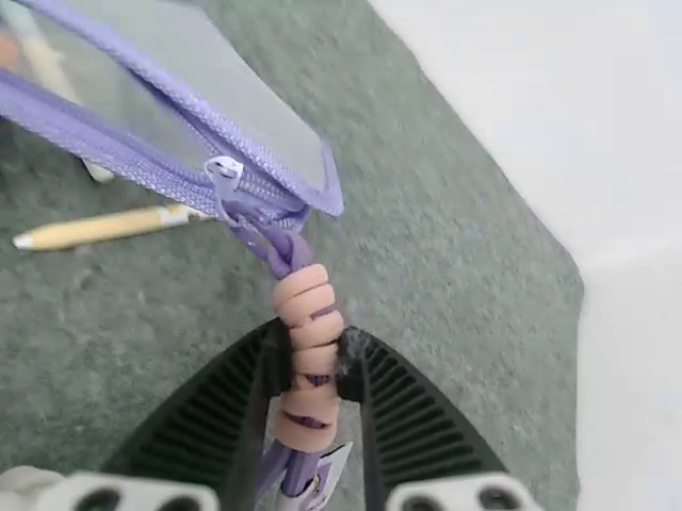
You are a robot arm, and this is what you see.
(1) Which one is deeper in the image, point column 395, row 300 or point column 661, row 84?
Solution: point column 661, row 84
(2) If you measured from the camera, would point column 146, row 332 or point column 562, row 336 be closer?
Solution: point column 146, row 332
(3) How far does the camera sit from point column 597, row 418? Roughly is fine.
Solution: 54 cm
